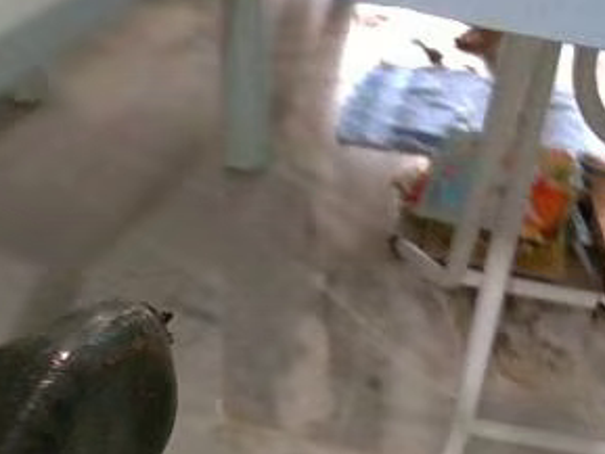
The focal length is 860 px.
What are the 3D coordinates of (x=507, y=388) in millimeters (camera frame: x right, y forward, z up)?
(261, 1054, -205)

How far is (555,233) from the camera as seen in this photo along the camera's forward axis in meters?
1.21

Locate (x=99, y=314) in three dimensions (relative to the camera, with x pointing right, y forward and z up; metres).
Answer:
(-0.022, 0.096, -0.010)

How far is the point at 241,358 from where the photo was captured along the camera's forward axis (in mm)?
1083

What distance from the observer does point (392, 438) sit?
1.00m

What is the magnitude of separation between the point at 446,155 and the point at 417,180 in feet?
0.19

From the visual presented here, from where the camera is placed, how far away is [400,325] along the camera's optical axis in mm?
1138

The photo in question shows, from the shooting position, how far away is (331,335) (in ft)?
3.67

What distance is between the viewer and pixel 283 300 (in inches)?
45.93

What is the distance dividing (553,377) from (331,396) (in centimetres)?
29.1

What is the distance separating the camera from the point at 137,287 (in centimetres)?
117.3

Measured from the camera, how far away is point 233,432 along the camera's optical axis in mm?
1000

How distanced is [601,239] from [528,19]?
976 millimetres

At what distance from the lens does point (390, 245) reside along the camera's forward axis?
125.5 centimetres

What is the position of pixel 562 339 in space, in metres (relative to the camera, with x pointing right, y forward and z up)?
(0.351, 1.119, -0.153)

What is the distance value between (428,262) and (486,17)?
3.144 ft
